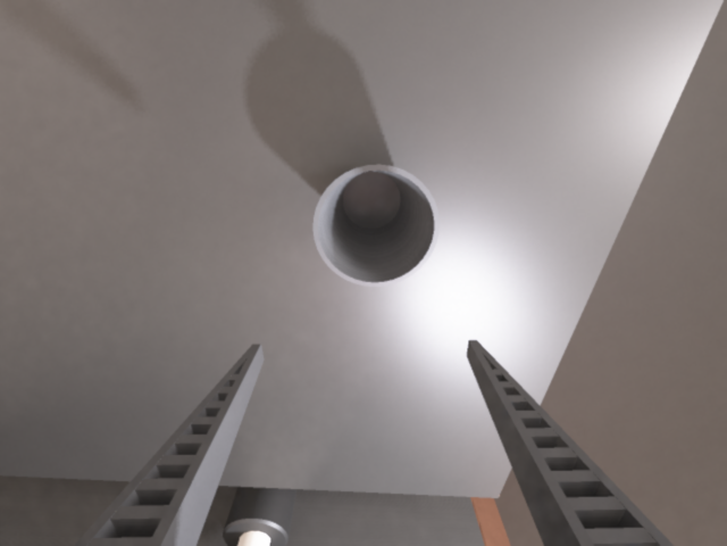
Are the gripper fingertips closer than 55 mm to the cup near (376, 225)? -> No
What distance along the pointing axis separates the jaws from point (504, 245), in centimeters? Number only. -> 13.7
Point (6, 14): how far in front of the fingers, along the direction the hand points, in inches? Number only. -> 5.3
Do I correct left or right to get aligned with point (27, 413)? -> left
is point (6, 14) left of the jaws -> Yes
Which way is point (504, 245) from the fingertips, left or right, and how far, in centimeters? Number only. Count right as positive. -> +12.6
